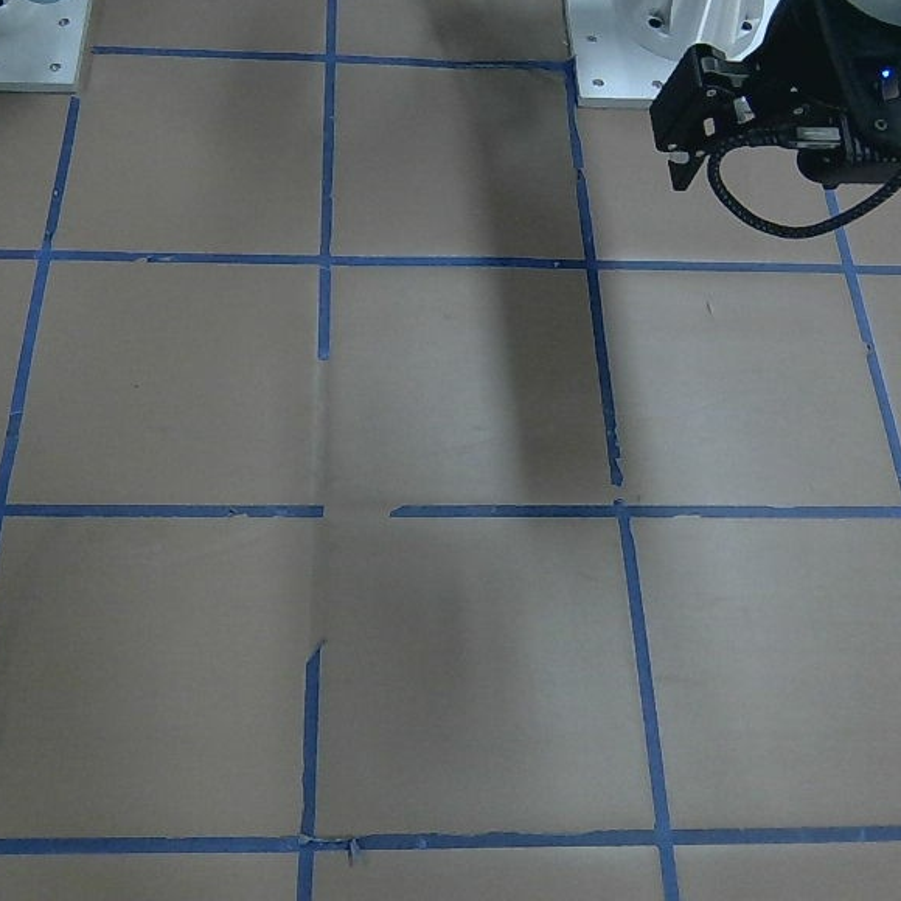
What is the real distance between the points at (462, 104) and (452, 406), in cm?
33.5
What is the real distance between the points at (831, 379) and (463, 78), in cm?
45.7
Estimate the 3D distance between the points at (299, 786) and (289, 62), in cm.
68.2
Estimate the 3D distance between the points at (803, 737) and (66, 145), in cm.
81.2
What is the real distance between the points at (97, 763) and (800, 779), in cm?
49.6
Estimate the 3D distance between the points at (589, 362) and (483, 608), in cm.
23.8
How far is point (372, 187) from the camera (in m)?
1.013
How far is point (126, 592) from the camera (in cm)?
81.5
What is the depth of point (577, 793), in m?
0.756
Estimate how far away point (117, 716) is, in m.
0.770
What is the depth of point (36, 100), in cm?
104.4
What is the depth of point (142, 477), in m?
0.863
